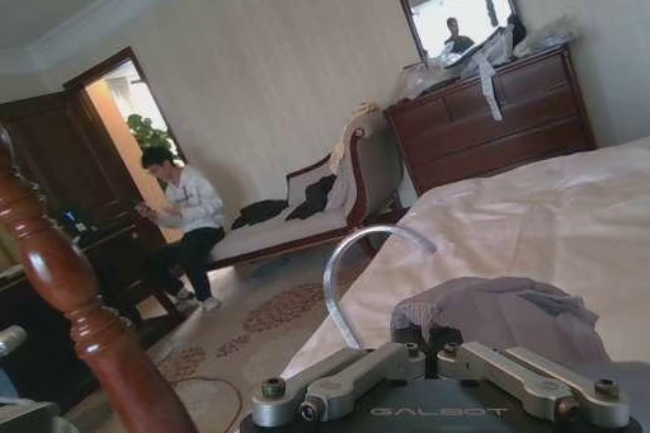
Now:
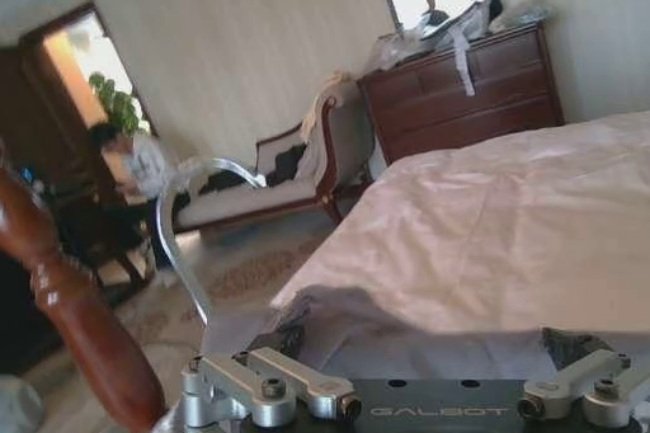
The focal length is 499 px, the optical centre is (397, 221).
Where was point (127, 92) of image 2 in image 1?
[163, 130]
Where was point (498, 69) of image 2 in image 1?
[524, 93]
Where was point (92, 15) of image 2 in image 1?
[129, 63]
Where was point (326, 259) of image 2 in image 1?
[361, 297]
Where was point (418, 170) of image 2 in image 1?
[449, 201]
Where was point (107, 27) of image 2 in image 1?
[143, 72]
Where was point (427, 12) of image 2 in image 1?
[450, 39]
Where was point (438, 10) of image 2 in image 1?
[462, 37]
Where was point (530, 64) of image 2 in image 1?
[557, 86]
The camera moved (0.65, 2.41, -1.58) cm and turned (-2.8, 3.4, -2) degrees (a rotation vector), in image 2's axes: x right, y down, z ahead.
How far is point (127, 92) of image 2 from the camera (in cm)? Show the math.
Same point in image 1: (163, 130)
Lens distortion: small
Without the rotation = (163, 130) rotated by (2.8, -3.4, 2) degrees = (127, 92)
Shift in x = 127 − 127 = 0 px, too small to triangulate
Depth ≈ 442.2 cm
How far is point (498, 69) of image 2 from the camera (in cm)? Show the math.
Same point in image 1: (524, 93)
Lens distortion: small
Without the rotation = (524, 93) rotated by (2.8, -3.4, 2) degrees = (499, 73)
Shift in y = 73 − 69 = 4 px, too small to triangulate
Depth ≈ 293.8 cm
